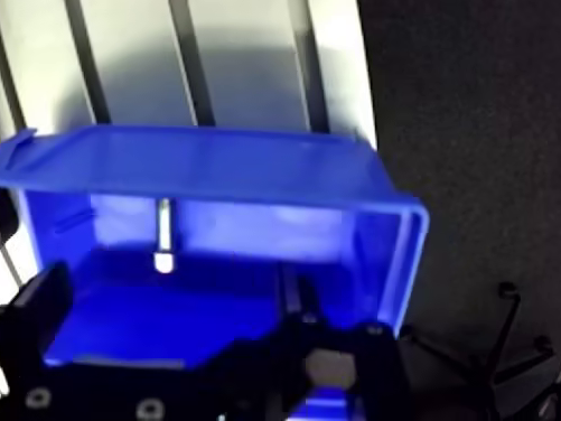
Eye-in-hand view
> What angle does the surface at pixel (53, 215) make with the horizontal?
63°.
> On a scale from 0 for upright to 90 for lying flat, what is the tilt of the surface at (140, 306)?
6°.
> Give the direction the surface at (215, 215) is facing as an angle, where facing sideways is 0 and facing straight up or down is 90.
89°.
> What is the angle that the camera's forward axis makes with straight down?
26°.
